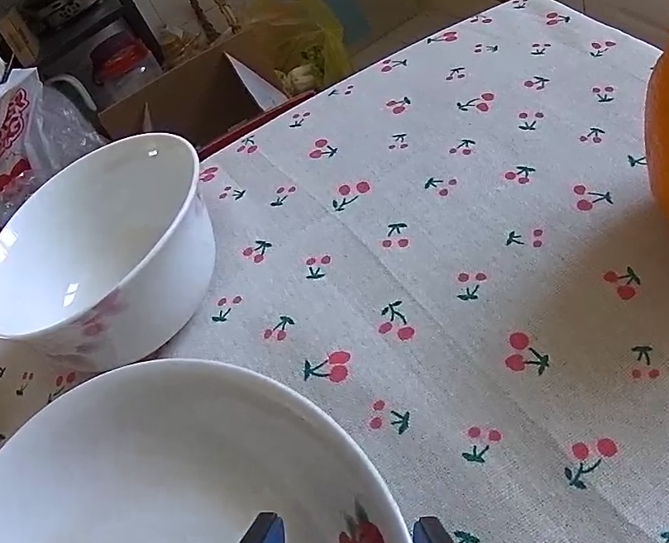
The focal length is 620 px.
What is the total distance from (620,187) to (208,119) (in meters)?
0.924

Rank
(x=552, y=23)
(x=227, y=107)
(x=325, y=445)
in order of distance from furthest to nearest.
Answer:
(x=227, y=107) → (x=552, y=23) → (x=325, y=445)

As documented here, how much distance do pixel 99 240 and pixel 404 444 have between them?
0.597 ft

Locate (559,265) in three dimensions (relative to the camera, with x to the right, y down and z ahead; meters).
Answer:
(0.080, -0.004, 0.211)

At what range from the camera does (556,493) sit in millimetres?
158

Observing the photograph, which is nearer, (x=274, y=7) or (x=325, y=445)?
(x=325, y=445)

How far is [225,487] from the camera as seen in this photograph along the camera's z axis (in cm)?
16.4

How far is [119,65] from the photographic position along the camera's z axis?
134.8 centimetres

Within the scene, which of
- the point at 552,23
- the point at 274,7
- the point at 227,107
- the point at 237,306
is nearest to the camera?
the point at 237,306

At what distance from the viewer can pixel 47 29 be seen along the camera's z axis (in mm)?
1315

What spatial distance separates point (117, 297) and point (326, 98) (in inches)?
7.16

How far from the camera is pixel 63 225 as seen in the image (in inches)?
10.74

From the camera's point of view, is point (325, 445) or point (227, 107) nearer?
point (325, 445)

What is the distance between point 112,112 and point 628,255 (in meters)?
0.967

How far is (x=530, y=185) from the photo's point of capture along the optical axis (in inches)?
9.45

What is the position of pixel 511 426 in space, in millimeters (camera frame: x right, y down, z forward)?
(54, 46, 177)

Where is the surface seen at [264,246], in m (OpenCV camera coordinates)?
(-0.030, -0.011, 0.267)

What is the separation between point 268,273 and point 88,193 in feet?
0.324

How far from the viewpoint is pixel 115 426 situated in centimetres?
17.3

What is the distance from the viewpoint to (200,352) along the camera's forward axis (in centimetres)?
23.9

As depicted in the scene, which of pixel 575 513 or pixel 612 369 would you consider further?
pixel 612 369

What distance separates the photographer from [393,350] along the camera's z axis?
210 mm

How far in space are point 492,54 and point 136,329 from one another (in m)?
0.229
